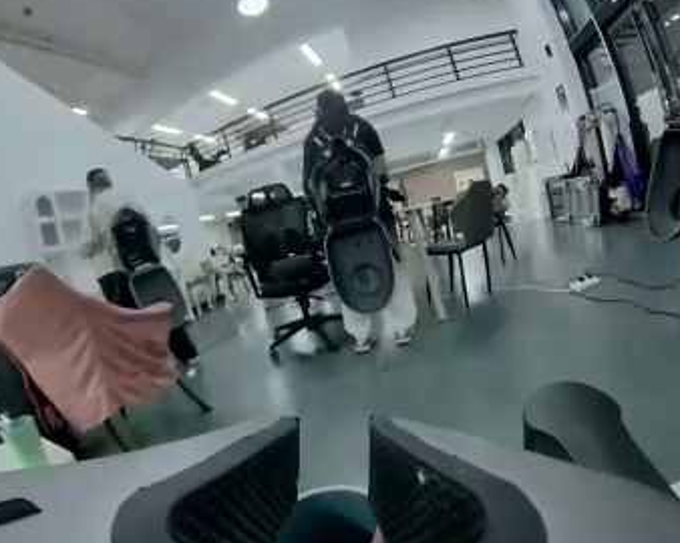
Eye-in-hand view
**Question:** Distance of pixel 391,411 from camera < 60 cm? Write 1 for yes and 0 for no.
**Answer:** 0

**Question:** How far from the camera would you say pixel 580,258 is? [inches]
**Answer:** 88.9 in.

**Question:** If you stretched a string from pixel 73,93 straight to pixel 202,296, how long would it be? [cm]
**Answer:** 588.4 cm.

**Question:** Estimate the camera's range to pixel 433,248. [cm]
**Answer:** 194.1 cm.

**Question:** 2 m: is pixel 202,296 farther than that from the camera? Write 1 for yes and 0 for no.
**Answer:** 1

